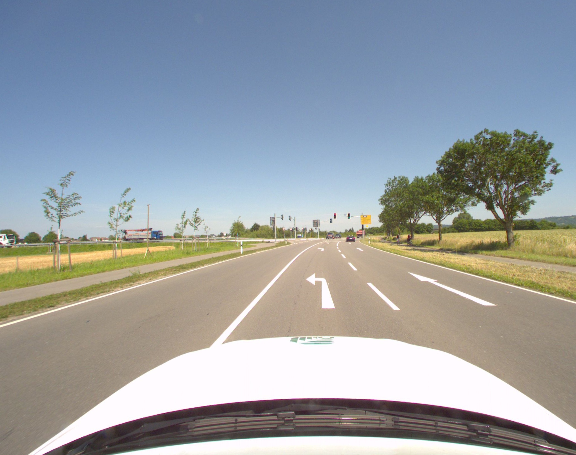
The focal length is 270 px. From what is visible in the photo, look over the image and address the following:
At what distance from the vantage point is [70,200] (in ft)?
52.9

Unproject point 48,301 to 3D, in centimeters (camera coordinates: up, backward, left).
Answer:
(-181, -709, 584)

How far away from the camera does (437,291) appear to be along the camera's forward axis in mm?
6667

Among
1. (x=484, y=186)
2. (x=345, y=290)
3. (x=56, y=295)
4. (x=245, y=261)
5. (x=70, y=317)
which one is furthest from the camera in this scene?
(x=484, y=186)

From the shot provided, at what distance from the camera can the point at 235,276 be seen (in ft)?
33.7

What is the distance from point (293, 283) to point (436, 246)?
100ft

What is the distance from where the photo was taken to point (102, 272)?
1526 centimetres

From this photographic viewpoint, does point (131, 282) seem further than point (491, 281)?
Yes

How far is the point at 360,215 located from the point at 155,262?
4666 centimetres

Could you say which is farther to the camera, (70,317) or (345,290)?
(345,290)

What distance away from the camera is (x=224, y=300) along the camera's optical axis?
255 inches

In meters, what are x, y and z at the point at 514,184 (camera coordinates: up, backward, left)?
(3.53, -21.14, -18.85)

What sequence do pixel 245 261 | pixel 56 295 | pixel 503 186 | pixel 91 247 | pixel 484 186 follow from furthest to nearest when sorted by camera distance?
pixel 91 247
pixel 503 186
pixel 484 186
pixel 245 261
pixel 56 295

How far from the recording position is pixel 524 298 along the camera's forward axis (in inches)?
229

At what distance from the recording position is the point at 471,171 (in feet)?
74.1

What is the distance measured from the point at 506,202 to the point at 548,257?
5.97 m

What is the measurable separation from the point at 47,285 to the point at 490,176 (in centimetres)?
2624

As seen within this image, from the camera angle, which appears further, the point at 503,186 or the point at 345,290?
the point at 503,186

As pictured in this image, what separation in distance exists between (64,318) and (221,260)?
11.5 meters

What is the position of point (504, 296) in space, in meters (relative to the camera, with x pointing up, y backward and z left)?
(-1.62, -5.96, -5.13)

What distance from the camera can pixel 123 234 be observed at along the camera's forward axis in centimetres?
7512

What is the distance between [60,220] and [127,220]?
11.1 meters

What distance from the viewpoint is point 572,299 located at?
5.57m
